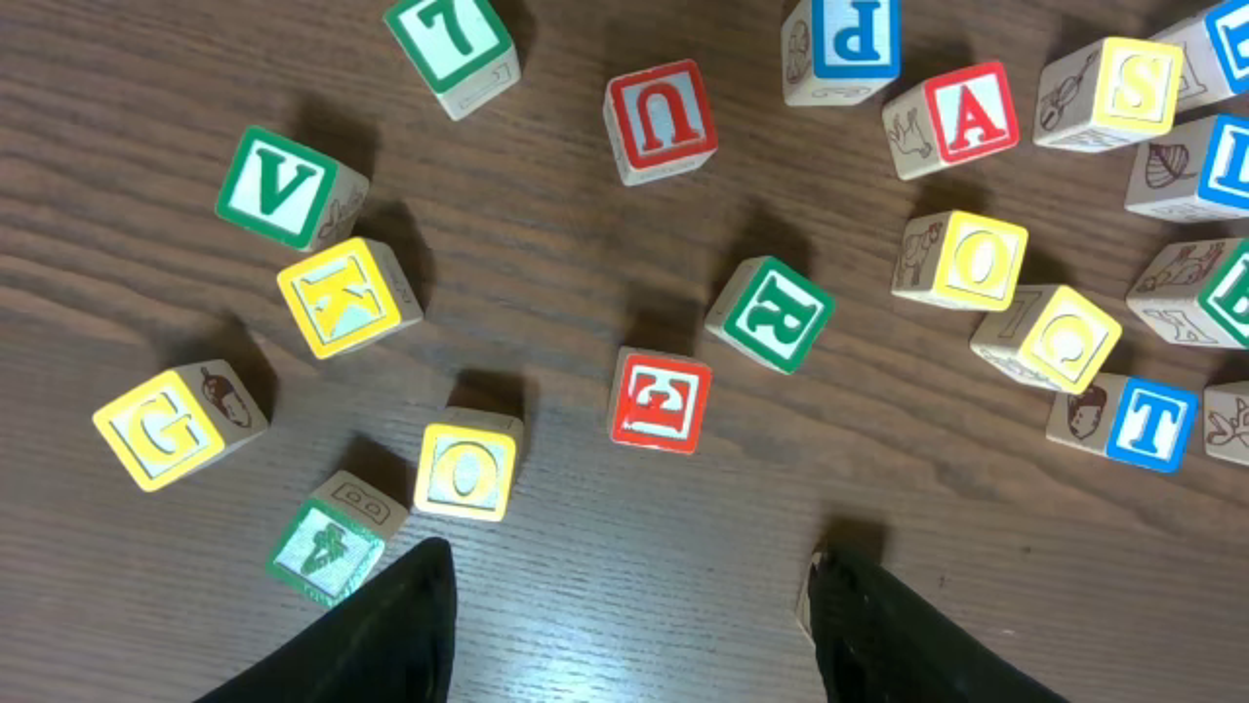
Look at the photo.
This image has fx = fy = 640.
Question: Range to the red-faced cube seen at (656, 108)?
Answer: Estimated at 202 millimetres.

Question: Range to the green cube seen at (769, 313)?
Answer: Estimated at 210 millimetres.

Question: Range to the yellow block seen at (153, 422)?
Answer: Estimated at 196 millimetres.

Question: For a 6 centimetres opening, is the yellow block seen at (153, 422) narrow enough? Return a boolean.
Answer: True

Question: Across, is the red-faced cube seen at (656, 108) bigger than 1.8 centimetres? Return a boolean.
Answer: True

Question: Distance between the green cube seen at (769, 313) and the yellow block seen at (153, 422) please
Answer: It's about 199 millimetres.

